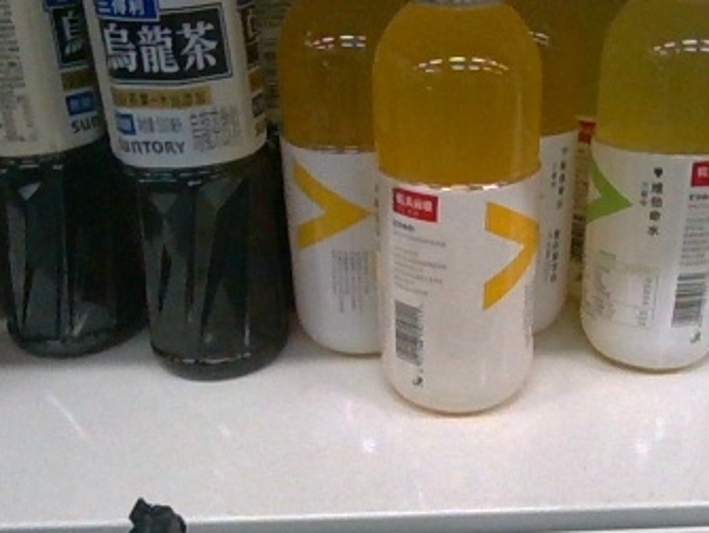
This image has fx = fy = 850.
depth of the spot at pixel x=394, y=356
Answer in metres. 0.341 m
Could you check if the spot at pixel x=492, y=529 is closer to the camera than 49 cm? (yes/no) Yes
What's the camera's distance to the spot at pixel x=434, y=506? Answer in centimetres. 29.6 cm
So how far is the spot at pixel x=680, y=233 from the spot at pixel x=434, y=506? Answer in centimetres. 14.7 cm
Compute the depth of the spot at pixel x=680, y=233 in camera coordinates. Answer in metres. 0.330 m
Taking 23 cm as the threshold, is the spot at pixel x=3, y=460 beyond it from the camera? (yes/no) Yes
